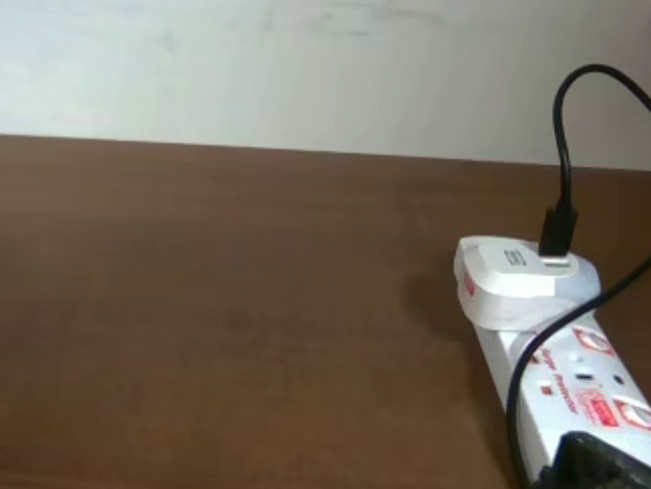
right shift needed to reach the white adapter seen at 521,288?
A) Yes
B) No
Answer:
A)
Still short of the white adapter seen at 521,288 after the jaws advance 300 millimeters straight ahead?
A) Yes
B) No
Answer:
B)
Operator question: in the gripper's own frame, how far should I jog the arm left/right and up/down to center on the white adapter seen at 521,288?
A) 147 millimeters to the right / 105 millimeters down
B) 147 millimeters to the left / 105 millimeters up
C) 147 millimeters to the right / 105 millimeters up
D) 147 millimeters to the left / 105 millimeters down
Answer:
A)
